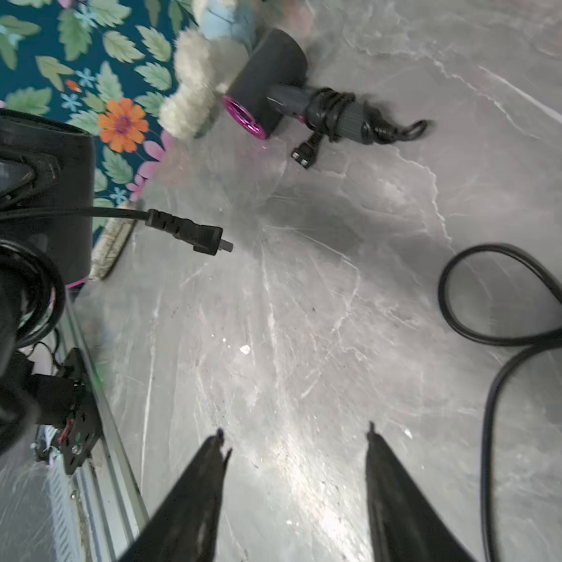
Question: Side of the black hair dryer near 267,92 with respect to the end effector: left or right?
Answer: Left for the black hair dryer near 267,92.

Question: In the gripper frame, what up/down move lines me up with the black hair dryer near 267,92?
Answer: Go 10.1 centimetres up.

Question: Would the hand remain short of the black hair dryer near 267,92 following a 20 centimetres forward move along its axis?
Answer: yep

